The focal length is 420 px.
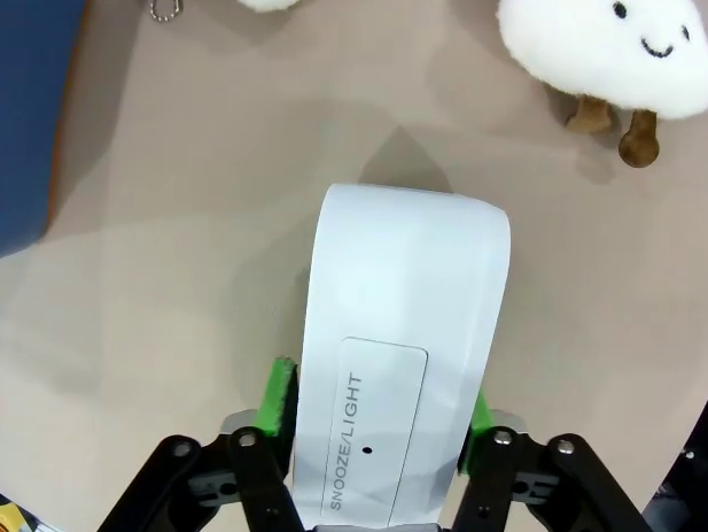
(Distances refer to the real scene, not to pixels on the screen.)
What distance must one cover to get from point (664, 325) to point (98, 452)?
1.063 ft

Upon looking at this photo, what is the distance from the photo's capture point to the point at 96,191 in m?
0.167

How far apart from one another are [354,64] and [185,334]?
138 millimetres

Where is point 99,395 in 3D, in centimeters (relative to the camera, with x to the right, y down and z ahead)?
(-14.0, 7.0, 19.1)

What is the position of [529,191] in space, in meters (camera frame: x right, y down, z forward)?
(0.071, -0.031, 0.158)

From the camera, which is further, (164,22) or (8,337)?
(8,337)

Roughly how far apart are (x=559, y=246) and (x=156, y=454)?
0.165 metres

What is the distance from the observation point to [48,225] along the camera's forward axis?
0.563 feet

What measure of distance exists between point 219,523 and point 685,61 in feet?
1.051

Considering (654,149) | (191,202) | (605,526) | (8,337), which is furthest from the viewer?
(8,337)

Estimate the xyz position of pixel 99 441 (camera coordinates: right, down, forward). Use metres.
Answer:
(-0.152, 0.103, 0.199)

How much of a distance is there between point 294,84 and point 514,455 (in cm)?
14.8

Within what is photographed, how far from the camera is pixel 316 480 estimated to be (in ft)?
0.343

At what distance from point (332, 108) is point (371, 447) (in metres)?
0.122

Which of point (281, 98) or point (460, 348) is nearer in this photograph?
point (460, 348)

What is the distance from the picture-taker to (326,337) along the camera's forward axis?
97 mm

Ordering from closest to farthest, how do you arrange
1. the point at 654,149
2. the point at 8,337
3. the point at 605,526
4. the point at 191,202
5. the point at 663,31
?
the point at 605,526 < the point at 663,31 < the point at 654,149 < the point at 191,202 < the point at 8,337

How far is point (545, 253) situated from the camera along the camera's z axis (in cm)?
16.3

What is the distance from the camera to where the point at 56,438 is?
0.203 metres

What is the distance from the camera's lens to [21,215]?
14.2 centimetres

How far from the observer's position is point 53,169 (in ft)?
0.539

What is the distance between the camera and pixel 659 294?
6.42 inches

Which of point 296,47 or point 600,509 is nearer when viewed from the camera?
point 600,509
